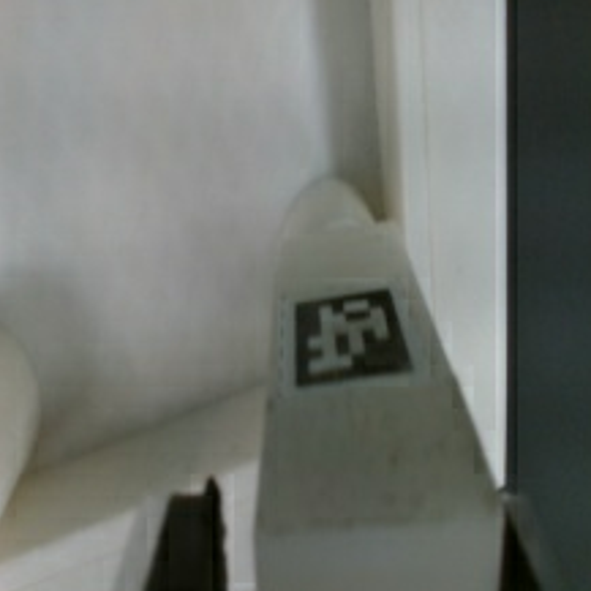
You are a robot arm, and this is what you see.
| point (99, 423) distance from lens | 14.7 cm |
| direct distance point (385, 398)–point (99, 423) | 11.3 cm |
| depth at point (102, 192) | 13.1 cm |
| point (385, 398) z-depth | 6.8 cm |
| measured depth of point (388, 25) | 10.6 cm |
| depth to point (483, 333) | 12.2 cm |
